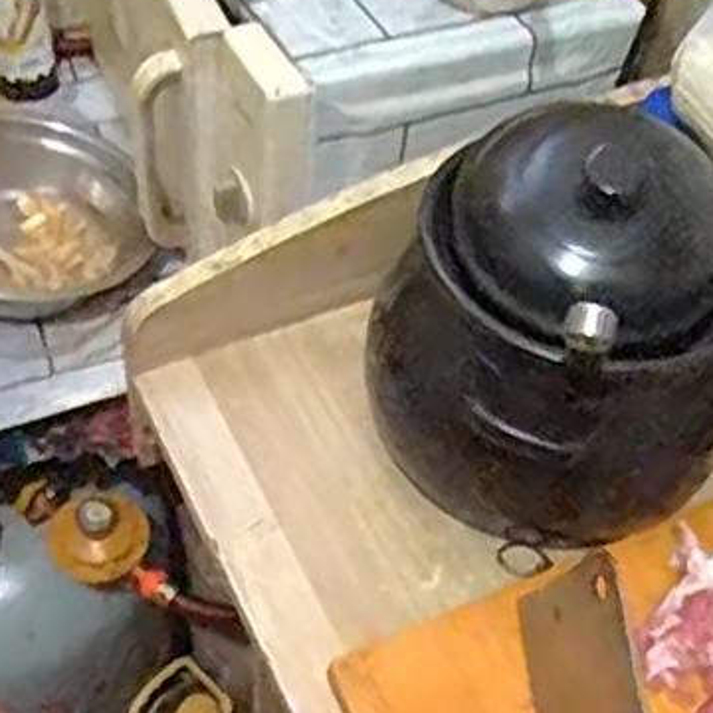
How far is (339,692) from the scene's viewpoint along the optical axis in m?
0.55

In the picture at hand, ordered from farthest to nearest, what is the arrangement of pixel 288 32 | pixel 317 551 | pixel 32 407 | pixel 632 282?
1. pixel 32 407
2. pixel 288 32
3. pixel 317 551
4. pixel 632 282

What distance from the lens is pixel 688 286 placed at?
1.798 feet

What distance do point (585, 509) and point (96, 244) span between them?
507mm

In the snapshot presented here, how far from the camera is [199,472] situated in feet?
2.12

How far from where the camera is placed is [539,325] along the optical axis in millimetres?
545

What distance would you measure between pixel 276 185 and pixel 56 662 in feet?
1.78

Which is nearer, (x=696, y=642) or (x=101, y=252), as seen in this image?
(x=696, y=642)

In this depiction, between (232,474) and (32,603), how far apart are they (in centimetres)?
50.4

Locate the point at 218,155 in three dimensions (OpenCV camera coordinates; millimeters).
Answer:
(-96, -141, 796)

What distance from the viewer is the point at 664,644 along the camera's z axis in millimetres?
562

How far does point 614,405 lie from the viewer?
55.9cm

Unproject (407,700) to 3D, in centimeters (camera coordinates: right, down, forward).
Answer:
(2.4, 16.0, 54.1)

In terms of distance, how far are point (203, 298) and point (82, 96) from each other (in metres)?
0.53

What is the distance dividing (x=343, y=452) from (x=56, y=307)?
0.33 m

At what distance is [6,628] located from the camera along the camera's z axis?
1.05 m

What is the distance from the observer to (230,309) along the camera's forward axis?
67.2 centimetres

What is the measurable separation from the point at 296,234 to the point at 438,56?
189 mm

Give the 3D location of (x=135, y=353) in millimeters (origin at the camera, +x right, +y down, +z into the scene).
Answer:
(-128, -2, 664)

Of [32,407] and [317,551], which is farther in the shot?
[32,407]

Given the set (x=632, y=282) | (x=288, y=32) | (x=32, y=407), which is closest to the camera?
(x=632, y=282)

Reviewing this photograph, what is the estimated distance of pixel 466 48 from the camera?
76.4cm

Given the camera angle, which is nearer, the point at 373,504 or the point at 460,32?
the point at 373,504
